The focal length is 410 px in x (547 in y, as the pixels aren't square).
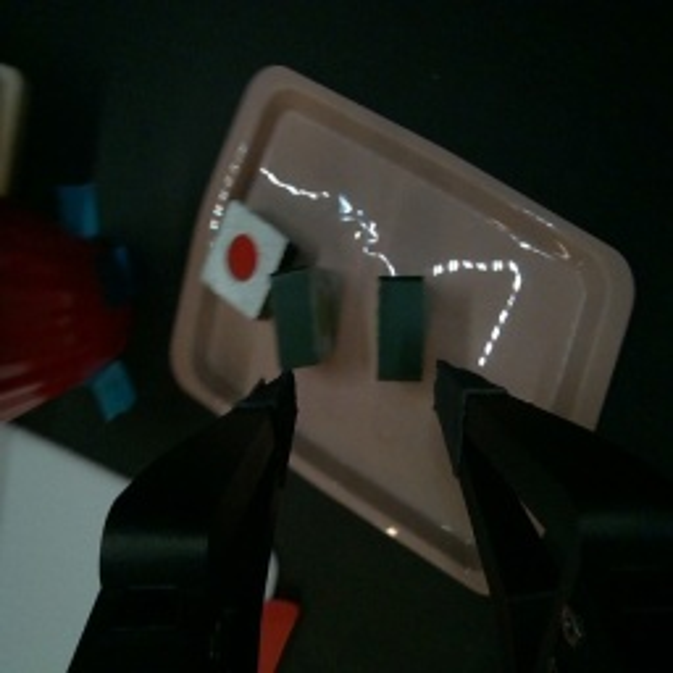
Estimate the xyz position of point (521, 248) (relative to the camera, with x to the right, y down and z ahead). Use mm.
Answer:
(105, -38, 235)

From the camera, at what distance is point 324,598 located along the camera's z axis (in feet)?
0.855

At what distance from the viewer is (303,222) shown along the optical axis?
0.266 m

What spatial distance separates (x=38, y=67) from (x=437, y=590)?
40.4 centimetres

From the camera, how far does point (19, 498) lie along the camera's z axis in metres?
0.318

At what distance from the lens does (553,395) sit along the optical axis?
0.756 ft

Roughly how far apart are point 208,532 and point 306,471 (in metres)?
0.187

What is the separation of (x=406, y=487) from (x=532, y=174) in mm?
156

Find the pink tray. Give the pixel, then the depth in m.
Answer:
(524, 264), 0.235 m

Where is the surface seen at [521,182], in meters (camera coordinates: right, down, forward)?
(0.105, -0.067, 0.236)

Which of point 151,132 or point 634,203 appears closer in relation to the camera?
point 634,203

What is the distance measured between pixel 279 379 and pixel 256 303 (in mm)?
120

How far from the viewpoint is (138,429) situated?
293 millimetres

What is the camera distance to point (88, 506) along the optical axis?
302 mm

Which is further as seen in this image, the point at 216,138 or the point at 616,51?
the point at 216,138

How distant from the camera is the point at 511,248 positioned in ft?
0.776

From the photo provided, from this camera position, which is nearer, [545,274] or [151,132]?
[545,274]

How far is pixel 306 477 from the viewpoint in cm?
25.7
